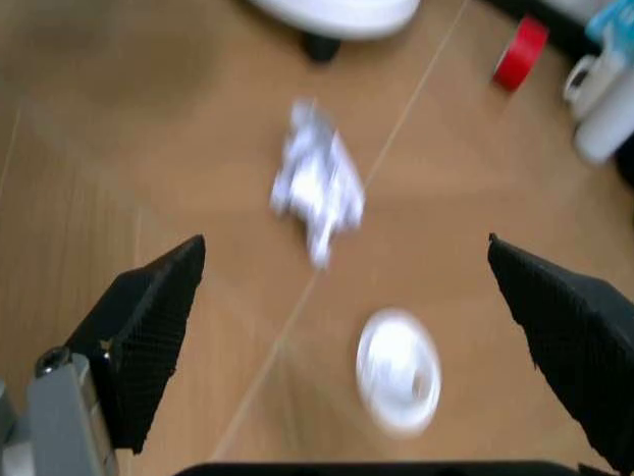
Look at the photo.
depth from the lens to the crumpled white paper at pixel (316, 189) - 14.8 inches
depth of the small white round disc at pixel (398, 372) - 14.7 inches
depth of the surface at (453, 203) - 20.1 inches
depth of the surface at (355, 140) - 20.6 inches
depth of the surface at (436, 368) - 15.1 inches
